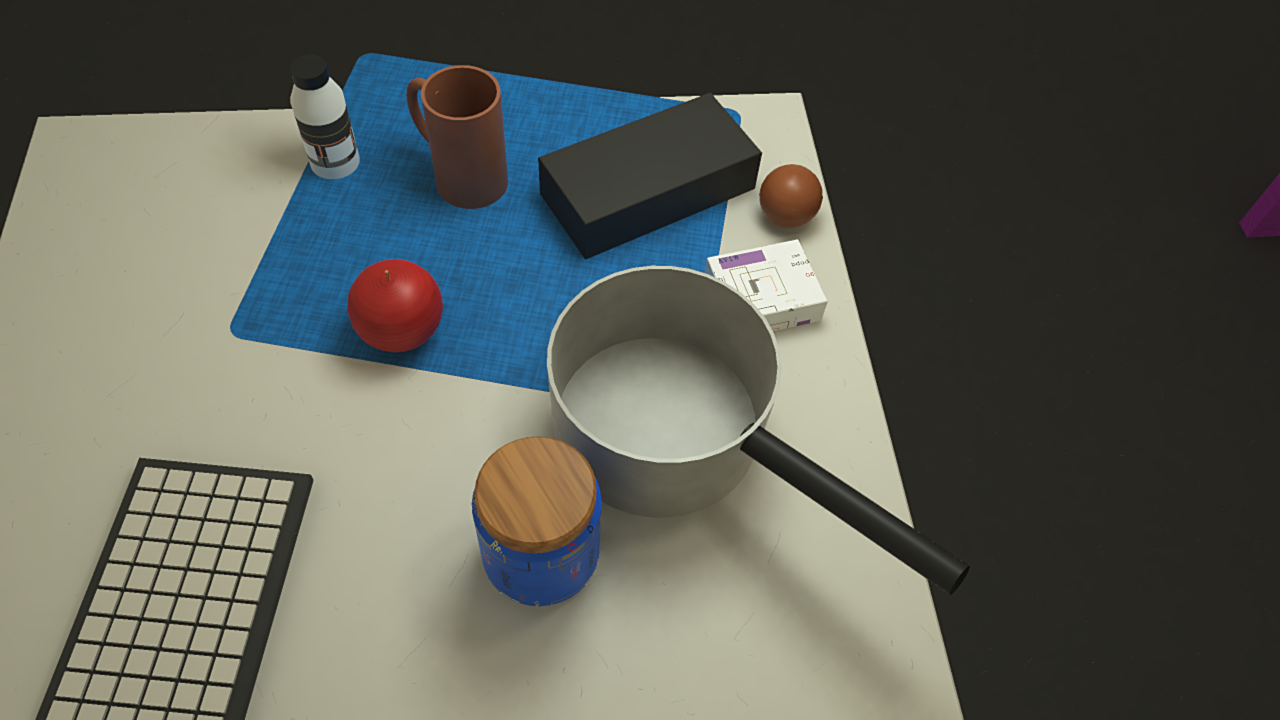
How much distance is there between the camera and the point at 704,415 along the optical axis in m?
0.823

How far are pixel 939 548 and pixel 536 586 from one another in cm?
26.6

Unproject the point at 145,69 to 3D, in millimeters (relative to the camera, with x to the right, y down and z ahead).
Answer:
(-923, -542, 1913)

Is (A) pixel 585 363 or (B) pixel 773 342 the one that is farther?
(A) pixel 585 363

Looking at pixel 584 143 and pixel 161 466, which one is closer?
pixel 161 466

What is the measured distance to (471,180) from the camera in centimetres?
90.4

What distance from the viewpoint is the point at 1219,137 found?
76.71 inches

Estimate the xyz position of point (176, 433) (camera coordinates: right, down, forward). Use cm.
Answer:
(-36.0, 5.7, 79.7)

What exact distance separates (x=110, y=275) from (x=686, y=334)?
0.495 m

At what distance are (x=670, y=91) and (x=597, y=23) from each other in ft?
0.774

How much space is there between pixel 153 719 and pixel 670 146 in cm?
60.3

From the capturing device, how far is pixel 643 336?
0.858m

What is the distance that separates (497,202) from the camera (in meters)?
0.940

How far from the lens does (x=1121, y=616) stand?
1418 mm

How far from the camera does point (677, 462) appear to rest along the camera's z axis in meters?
0.696

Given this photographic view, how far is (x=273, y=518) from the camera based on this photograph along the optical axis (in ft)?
2.442

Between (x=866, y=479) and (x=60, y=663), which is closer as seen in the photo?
(x=60, y=663)

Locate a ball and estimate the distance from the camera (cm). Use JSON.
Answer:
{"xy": [791, 196], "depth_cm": 89.6}
